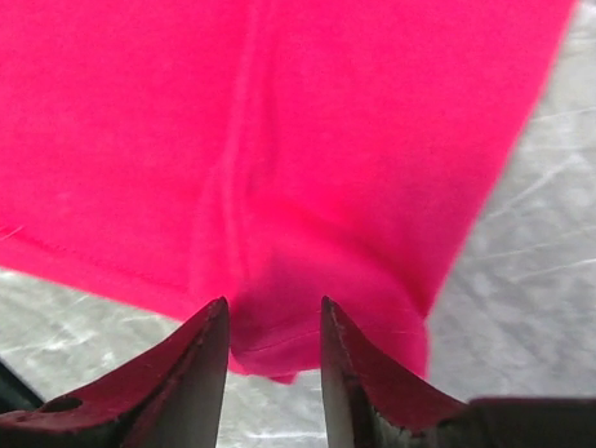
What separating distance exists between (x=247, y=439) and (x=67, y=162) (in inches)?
5.35

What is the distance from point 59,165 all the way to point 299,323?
94 mm

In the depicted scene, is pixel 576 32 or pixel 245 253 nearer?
pixel 576 32

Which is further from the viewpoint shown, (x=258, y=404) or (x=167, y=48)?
(x=258, y=404)

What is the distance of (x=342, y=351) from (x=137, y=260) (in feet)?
0.33

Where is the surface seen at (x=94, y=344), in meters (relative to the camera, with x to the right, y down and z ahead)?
(-0.083, 0.049, 0.204)

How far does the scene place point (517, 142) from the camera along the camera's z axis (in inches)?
5.65

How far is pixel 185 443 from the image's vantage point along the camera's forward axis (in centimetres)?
9.2

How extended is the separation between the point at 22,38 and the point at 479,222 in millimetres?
147

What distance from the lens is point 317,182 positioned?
15.5 centimetres

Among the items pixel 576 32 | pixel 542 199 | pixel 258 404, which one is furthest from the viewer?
pixel 258 404

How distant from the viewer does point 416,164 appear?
0.15 meters

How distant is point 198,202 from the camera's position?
16.3 cm

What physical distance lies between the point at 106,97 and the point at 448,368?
0.484 feet

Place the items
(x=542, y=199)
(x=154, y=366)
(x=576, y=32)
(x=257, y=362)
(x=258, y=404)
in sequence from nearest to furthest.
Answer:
(x=154, y=366), (x=576, y=32), (x=542, y=199), (x=257, y=362), (x=258, y=404)

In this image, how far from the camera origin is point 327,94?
14.4 centimetres

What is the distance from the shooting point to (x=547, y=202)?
0.15m

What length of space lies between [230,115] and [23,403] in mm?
173

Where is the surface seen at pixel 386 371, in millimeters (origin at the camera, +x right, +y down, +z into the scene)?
(16, 26, 90)

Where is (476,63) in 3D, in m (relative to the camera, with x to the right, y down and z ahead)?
(0.047, -0.042, 0.135)

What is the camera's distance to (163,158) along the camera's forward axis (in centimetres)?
15.9

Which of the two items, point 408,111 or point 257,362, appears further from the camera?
point 257,362

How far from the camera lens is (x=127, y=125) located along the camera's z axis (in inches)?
6.15
